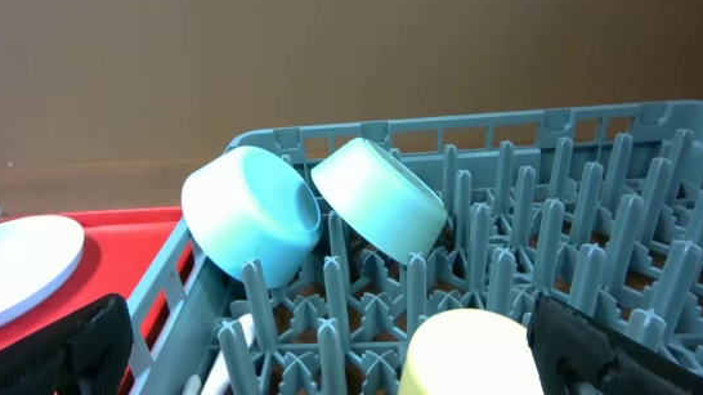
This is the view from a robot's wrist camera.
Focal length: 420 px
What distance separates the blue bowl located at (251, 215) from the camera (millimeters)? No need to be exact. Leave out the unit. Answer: 295
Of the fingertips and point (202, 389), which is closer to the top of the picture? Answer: the fingertips
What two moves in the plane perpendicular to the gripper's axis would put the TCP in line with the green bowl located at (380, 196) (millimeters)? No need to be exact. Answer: right: 34 and down: 76
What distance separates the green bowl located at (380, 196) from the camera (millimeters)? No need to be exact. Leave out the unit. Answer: 301
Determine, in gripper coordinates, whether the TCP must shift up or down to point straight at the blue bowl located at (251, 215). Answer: down
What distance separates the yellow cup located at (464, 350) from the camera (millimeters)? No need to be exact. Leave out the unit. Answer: 165
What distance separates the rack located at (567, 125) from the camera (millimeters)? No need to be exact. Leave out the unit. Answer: 430
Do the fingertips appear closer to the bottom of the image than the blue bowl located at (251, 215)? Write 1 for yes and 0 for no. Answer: 1
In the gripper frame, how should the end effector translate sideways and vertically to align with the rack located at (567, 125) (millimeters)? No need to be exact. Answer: right: 243 and down: 73
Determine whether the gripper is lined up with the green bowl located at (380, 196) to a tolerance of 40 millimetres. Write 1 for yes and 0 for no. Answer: 0
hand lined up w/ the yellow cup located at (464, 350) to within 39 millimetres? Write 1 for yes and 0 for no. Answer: 0
